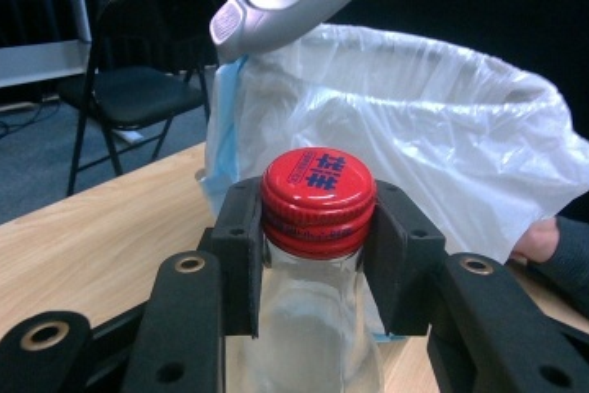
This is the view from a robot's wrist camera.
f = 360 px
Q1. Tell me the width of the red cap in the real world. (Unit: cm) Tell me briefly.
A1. Width-wise, the red cap comes in at 2.8 centimeters.

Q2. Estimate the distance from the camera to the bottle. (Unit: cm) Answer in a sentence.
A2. The estimated depth of the bottle from the camera is 9.4 centimeters.

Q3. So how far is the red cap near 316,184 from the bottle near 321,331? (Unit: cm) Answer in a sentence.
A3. The actual distance between the red cap near 316,184 and the bottle near 321,331 is close to 3.9 centimeters.

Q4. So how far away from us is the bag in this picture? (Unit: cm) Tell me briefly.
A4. The bag appears at a camera distance of 17.7 centimeters.

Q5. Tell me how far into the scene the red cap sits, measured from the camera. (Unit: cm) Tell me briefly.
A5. The scene depth at the red cap is 9.2 centimeters.

